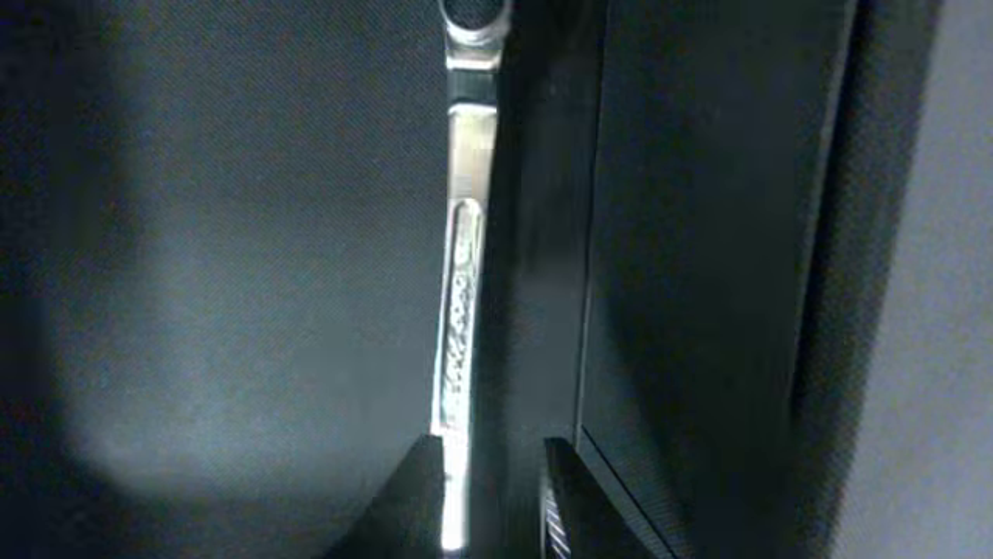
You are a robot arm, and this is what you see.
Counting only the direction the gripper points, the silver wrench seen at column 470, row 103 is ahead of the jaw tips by 5 cm.
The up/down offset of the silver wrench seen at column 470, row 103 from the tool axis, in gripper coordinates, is 6 cm up.
